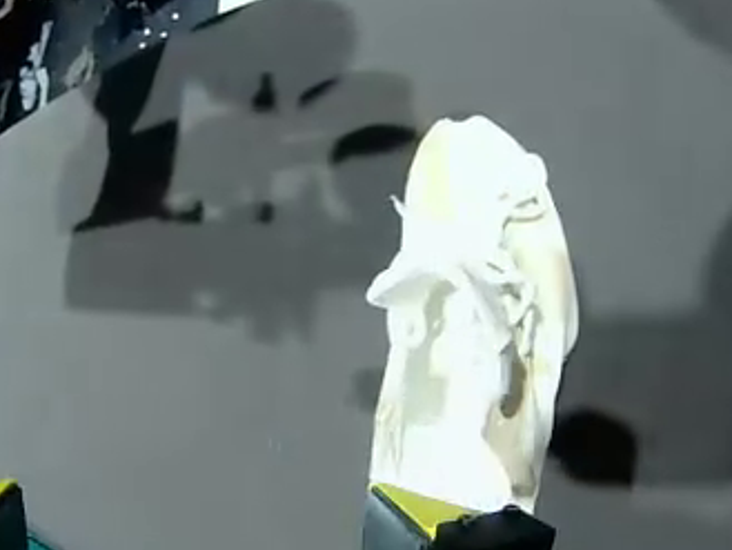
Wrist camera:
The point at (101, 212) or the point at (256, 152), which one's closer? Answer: point at (256, 152)
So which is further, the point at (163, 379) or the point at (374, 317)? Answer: point at (163, 379)
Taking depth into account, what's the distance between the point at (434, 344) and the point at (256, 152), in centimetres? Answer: 25.1
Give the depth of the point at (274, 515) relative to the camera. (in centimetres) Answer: 31.7
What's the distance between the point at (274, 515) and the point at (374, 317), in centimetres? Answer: 16.6
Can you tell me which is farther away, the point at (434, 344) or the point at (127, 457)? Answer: point at (127, 457)
